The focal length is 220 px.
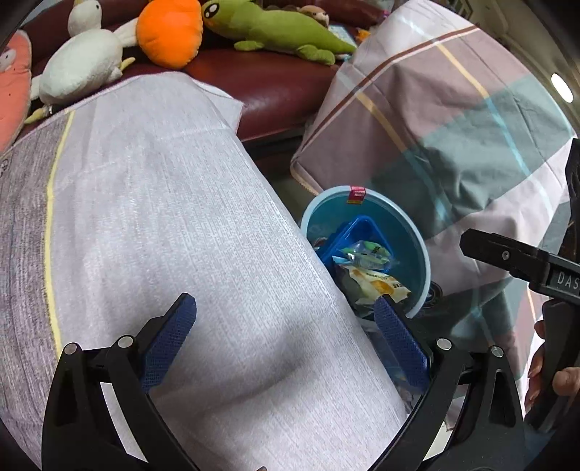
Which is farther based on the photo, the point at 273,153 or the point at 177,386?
the point at 273,153

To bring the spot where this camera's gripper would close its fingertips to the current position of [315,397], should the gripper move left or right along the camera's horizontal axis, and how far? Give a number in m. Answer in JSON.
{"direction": "right", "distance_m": 0.026}

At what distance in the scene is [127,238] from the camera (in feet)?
0.55

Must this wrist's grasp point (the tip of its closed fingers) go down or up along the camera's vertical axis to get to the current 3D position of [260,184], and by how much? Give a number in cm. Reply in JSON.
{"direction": "up", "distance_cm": 8.8}

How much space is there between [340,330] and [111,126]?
0.39 meters

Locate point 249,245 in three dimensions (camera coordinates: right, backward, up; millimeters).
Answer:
(-30, -196, -9)

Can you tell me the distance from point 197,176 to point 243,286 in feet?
0.41

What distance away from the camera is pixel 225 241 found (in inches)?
7.58

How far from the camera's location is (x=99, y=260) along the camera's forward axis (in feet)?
0.49

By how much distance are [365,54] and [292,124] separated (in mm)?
277

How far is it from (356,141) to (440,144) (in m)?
0.15

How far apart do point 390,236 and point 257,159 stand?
1.359 ft

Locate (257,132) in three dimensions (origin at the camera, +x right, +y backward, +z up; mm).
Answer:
(-62, -487, 245)

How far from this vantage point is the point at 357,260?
1.029ft

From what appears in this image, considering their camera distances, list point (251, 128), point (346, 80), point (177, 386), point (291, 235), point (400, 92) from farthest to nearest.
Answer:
point (251, 128) > point (346, 80) > point (400, 92) > point (291, 235) > point (177, 386)

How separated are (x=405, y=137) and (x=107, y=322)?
45.0cm

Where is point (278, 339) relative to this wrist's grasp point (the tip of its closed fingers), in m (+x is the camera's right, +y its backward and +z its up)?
(-0.004, -0.032, -0.047)

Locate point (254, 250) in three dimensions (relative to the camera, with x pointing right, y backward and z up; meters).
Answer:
(-0.026, -0.195, -0.013)

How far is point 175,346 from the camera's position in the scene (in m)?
0.08

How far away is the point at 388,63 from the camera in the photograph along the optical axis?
25.7cm

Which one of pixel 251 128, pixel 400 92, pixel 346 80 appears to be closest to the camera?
pixel 400 92

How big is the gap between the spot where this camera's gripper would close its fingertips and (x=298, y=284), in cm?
6.0

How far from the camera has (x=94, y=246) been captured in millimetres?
154

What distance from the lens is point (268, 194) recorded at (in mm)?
228

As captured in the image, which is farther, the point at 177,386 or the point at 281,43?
the point at 281,43

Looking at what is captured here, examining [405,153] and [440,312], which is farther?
[440,312]

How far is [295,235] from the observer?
212mm
